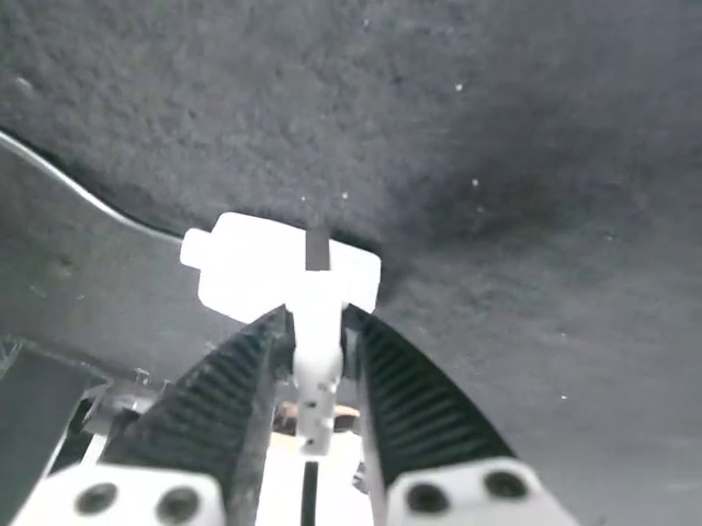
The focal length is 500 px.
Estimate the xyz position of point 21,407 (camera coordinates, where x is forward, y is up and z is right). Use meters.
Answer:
(0.217, -0.066, -0.141)

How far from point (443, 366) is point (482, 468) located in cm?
11.5

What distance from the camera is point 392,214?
0.441 ft

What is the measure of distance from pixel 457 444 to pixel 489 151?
0.211 ft

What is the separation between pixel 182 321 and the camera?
195 mm

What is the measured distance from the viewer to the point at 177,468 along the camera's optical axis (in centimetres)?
8.0

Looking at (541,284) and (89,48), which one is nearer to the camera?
(89,48)

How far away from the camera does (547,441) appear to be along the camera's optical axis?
231 mm

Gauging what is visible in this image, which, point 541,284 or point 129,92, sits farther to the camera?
point 541,284

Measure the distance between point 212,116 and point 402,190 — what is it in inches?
1.96

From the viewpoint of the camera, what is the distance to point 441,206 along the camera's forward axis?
0.424 ft

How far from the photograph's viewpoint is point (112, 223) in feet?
0.507

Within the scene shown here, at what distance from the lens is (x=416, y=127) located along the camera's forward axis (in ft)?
0.368

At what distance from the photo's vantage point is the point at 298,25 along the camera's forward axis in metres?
0.098

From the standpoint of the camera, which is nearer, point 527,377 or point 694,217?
point 694,217

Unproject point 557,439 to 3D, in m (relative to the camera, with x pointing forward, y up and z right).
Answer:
(0.228, -0.084, 0.097)

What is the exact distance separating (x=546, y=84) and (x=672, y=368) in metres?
0.125

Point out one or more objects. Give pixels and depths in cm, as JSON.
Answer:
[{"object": "slim white plug", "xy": [316, 350], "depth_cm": 12.5}, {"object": "white outlet socket block", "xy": [279, 274], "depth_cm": 14.2}]
